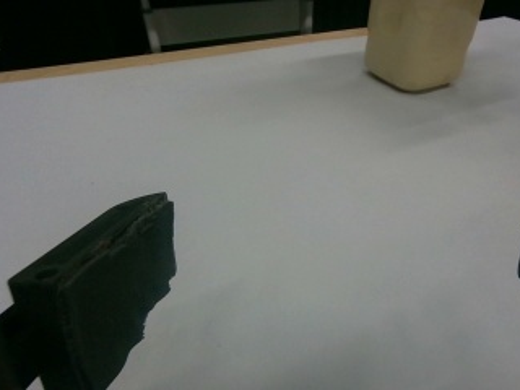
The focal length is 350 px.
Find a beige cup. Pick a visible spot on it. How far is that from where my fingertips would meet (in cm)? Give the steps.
Where the fingertips would meet: pixel (343, 218), depth ≈ 11.4 cm
Beige cup: pixel (421, 30), depth ≈ 30.5 cm
Ahead = object depth - fingertip depth = 30.5 - 11.4 = 19.1 cm
Right of the fingertips ≈ 8.4 cm
Down from the fingertips ≈ -15.1 cm
Total distance = √(ahead² + right² + down²) = √(19.1² + 8.4² + (-15.1)²) = 25.8 cm
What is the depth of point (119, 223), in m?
0.070
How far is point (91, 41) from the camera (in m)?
1.381
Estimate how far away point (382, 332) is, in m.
0.153
